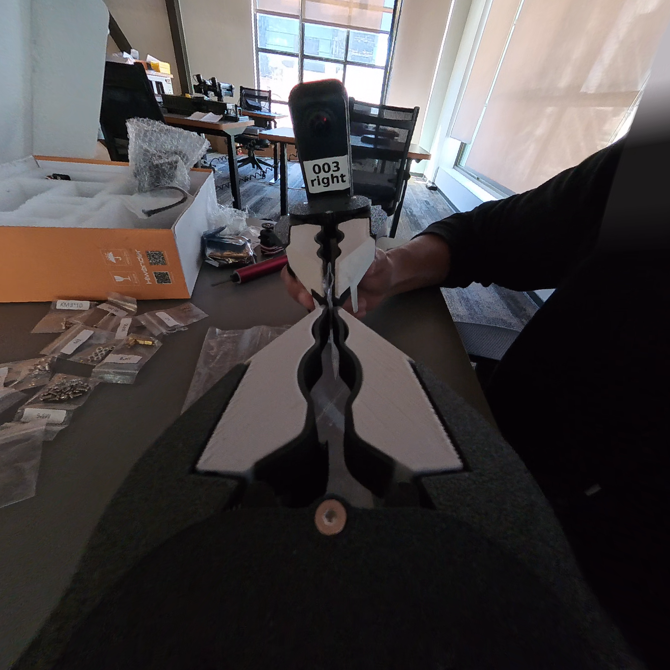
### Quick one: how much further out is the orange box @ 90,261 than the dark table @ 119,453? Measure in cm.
Approx. 9.8 cm.

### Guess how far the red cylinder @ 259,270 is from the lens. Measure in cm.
Approx. 39.3 cm.

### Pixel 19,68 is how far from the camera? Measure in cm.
Approx. 39.3 cm.

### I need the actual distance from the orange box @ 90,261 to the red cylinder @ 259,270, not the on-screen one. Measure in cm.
Approx. 18.1 cm.

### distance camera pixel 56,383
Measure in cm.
Approx. 23.6 cm.

